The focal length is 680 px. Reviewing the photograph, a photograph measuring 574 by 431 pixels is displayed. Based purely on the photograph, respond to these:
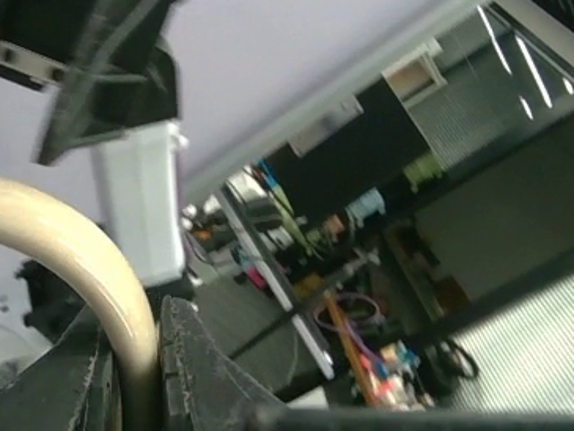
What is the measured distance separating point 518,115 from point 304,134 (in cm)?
411.3

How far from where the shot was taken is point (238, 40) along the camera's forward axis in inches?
28.79

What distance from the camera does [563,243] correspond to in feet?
14.392

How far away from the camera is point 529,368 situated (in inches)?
162.56

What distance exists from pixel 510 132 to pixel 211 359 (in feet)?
16.018

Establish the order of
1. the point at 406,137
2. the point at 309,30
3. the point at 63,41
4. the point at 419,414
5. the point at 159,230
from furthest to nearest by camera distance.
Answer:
the point at 406,137
the point at 309,30
the point at 159,230
the point at 63,41
the point at 419,414

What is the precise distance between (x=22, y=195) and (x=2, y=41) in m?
0.182

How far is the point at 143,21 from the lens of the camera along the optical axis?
0.802ft

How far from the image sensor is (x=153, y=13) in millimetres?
246

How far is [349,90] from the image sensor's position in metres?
0.803

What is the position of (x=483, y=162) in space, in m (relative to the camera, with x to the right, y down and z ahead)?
(1.239, -0.345, 4.749)

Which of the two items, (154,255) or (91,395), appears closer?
(91,395)

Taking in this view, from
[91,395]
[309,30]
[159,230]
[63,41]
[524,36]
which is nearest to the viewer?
[91,395]

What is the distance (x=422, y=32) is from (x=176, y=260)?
43.0 cm

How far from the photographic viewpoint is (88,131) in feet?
0.754

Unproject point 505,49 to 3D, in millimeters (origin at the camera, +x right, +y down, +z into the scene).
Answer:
(1477, -1156, 5093)

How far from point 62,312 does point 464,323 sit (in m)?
4.079

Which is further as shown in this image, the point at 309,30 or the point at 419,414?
the point at 309,30

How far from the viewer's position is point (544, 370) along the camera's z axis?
410.2 centimetres

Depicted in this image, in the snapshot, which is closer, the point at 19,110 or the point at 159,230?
the point at 159,230

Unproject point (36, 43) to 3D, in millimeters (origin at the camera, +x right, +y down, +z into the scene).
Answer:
(-100, -70, 260)

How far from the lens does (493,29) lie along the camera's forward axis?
5156mm

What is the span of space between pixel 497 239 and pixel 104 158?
4352mm
